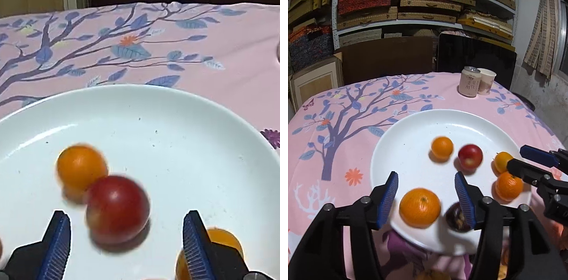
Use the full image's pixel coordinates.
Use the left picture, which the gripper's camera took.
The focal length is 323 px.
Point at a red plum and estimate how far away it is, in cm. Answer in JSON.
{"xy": [118, 211], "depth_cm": 17.8}
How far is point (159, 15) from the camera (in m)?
0.48
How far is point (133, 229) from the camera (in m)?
0.18
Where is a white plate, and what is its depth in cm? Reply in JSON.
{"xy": [179, 117], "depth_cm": 26.6}
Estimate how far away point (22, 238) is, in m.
0.21
